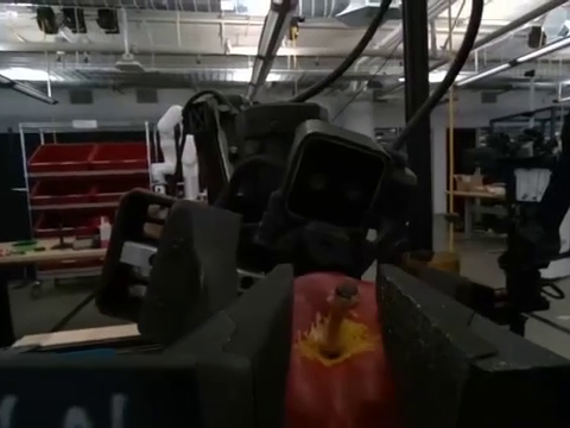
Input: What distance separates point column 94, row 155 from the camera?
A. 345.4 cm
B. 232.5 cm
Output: A
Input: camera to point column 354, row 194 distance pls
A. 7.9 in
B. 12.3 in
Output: A
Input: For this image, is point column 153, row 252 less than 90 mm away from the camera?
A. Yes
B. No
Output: B
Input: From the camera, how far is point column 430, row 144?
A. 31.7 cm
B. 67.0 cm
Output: B
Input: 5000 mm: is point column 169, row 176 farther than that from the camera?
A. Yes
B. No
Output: B
